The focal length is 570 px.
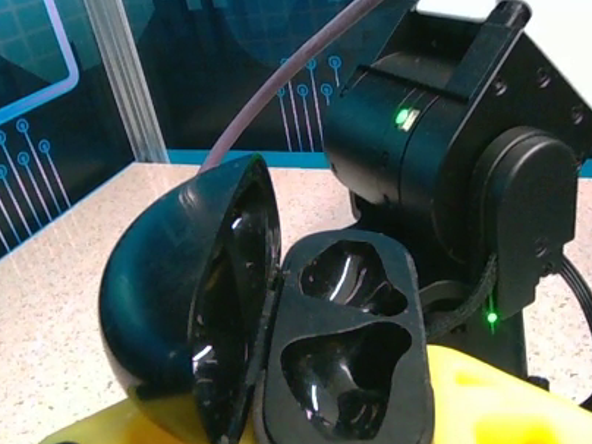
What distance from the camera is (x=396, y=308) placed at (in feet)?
0.271

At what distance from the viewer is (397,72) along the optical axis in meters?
0.182

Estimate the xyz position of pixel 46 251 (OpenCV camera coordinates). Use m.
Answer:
(-0.303, 0.034, 0.720)

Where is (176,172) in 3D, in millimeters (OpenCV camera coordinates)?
(-175, -75, 856)

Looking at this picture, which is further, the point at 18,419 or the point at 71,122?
the point at 71,122

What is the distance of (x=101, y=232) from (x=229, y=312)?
0.710 m

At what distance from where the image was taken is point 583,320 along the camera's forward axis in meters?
0.452

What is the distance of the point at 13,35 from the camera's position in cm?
73.9

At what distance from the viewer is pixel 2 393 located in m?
0.517

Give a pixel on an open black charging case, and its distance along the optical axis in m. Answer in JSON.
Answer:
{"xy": [343, 375], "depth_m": 0.073}

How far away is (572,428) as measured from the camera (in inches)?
2.54

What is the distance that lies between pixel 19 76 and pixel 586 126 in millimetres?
753

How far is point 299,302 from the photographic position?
79mm

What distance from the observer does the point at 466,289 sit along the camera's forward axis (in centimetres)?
18.1

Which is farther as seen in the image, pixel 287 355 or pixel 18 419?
pixel 18 419

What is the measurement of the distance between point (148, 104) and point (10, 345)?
0.460 metres

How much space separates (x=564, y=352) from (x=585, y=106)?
31.4 centimetres

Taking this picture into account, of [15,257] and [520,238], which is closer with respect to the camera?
[520,238]
